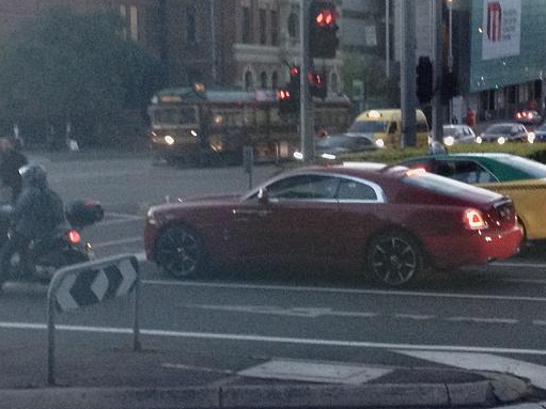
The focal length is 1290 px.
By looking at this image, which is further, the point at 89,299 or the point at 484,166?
the point at 484,166

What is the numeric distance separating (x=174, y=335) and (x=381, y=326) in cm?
203

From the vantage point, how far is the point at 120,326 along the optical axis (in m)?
12.6

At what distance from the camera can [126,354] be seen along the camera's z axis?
10.4 meters

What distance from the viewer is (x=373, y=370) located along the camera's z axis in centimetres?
979

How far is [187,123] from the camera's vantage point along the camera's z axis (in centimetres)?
5024

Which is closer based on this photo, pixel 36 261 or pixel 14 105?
pixel 36 261

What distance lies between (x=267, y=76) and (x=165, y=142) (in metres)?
26.4

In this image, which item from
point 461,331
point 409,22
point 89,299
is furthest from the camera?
point 409,22

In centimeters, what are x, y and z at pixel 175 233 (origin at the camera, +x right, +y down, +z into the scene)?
(-121, 36, 1609)

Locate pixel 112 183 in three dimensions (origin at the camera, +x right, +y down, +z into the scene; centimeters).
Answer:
(-478, -64, 3849)

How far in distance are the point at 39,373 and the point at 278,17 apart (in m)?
66.3

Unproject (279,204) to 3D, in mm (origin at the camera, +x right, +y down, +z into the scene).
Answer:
(77, 0, 15432)

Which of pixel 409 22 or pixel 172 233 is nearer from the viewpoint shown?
pixel 172 233

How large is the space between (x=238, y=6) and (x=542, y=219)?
5470 centimetres

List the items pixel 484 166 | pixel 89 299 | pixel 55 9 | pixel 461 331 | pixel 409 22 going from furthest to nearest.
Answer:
pixel 55 9
pixel 409 22
pixel 484 166
pixel 461 331
pixel 89 299

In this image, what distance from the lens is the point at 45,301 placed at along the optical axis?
566 inches

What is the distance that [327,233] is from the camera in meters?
15.2

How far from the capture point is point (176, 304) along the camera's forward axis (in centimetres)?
1405

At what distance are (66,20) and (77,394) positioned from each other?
58.6 metres

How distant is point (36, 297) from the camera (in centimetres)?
1466

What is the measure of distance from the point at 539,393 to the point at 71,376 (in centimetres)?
345

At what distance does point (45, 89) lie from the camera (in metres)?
65.9
